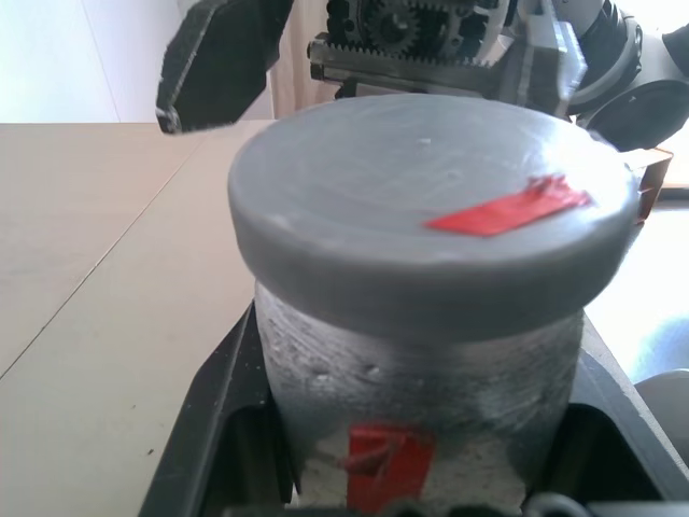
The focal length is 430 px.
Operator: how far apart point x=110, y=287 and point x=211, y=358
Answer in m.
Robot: 0.304 metres
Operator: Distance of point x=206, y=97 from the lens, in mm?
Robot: 86 millimetres
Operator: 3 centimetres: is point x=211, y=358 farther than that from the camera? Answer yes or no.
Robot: Yes
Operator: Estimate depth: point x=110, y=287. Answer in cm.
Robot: 32.7 centimetres
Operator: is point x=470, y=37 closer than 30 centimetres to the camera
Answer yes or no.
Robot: Yes
